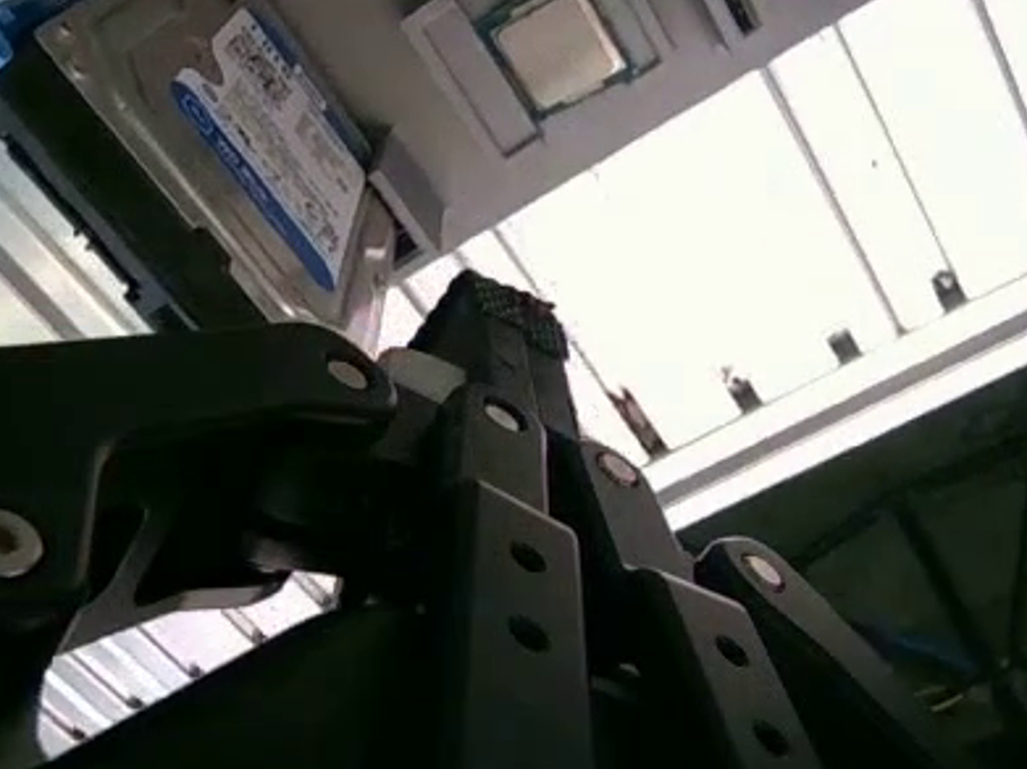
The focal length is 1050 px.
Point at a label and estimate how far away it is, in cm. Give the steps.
Position in the image: (263, 122)
Opposite edges: (212, 51), (351, 232)
Size in pixels = sqrt((351 - 212)^2 + (232 - 51)^2) = 228 px
Real size: about 5.7 cm
Distance = focal length * real size / size in pixels = 1050 * 5.7 / 228 = 26.2 cm
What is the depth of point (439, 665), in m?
0.078
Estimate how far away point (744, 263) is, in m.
0.370
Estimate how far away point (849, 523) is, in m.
1.383
